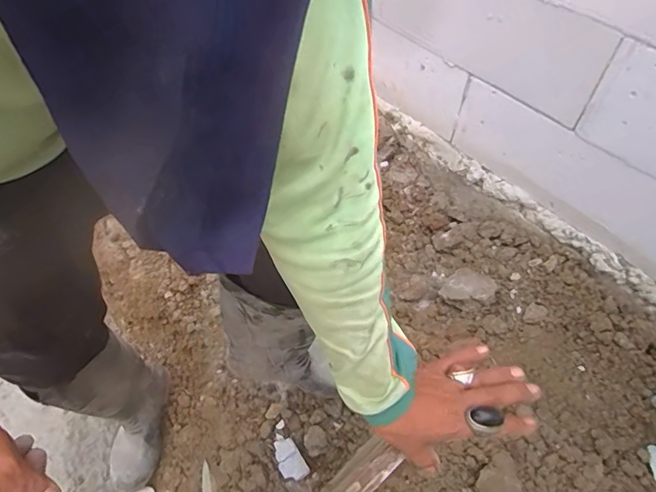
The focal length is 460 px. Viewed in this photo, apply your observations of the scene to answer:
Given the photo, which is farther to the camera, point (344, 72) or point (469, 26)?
point (469, 26)

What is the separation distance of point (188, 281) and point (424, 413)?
778 mm

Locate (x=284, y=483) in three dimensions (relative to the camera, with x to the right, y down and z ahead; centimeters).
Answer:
(-8.0, 43.0, 82.1)

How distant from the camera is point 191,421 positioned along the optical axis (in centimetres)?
100.5

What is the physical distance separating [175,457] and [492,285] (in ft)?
2.60

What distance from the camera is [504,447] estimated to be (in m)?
0.86

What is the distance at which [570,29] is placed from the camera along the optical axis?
83.8 cm

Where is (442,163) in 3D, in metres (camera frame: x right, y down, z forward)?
(0.303, -0.218, 1.234)

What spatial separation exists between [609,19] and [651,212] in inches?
14.51

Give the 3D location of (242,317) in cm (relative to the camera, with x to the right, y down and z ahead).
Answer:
(-12.3, 10.4, 66.0)

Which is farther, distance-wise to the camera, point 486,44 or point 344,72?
point 486,44

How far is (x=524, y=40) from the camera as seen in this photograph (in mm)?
915

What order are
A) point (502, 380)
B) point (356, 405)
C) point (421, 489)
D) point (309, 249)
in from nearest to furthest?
point (309, 249) → point (356, 405) → point (502, 380) → point (421, 489)

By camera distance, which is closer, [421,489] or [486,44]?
[421,489]

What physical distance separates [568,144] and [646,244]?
0.25 meters

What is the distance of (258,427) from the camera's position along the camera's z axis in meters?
0.90

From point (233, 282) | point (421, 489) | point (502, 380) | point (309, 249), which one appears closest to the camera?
point (309, 249)

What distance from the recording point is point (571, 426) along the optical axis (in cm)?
92.6

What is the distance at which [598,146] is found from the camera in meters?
0.91

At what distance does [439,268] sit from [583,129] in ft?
1.37

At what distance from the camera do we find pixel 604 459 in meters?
0.91

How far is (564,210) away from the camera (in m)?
1.03

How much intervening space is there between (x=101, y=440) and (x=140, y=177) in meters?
1.05
